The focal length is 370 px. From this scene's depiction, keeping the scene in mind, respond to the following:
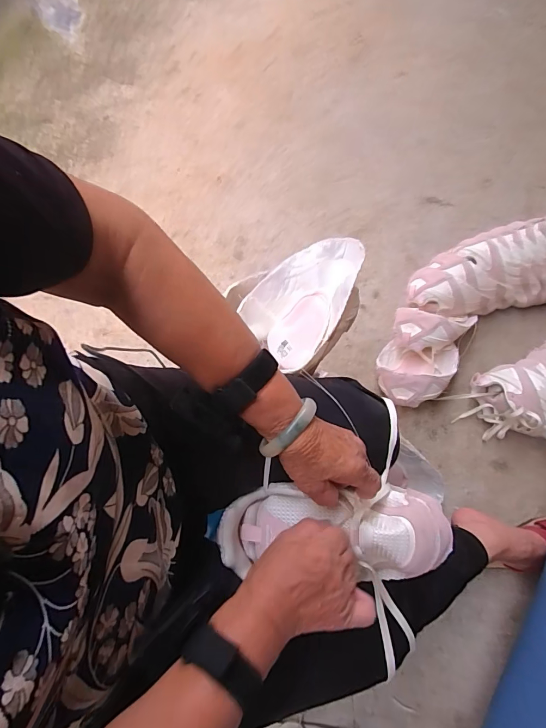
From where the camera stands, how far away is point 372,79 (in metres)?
1.21

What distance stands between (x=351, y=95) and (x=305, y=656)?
4.580 feet

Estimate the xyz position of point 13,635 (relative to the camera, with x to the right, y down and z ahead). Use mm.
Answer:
(-129, 137, 181)

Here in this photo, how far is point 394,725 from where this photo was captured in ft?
1.99

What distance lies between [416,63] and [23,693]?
161.4 cm

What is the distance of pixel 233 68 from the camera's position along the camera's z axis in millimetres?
1266

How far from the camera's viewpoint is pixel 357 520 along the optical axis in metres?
0.37

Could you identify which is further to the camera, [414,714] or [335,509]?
[414,714]

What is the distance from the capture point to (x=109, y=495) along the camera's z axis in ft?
0.85

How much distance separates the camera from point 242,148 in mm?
1120

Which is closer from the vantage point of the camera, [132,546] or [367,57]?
[132,546]

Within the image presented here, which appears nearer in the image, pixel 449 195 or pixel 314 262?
pixel 314 262

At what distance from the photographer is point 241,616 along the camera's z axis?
0.27 meters

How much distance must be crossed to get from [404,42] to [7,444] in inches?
65.01

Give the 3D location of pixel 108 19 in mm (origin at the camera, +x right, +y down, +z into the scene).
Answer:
(-548, -1145, 1360)

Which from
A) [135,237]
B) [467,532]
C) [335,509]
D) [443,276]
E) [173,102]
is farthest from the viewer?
[173,102]

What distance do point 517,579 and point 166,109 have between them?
1532 mm

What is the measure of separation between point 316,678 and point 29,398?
1.318 ft

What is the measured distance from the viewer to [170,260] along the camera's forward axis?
275mm

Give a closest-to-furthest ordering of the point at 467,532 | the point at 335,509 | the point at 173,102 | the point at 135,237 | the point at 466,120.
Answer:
the point at 135,237 < the point at 335,509 < the point at 467,532 < the point at 466,120 < the point at 173,102

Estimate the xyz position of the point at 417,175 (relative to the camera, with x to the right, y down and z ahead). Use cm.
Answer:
(39.2, -49.7, 102.8)

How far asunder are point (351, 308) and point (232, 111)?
39.72 inches

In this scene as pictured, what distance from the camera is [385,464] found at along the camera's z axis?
403mm
